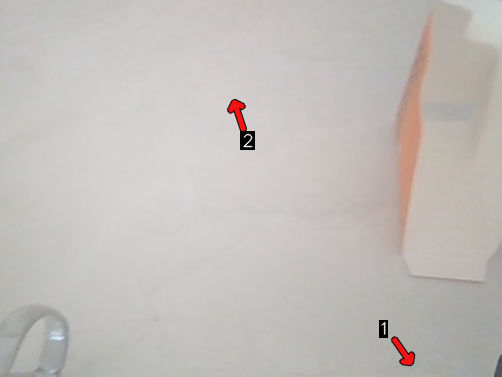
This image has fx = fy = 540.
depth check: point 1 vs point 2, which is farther point 2
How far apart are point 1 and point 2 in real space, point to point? 22.7 centimetres
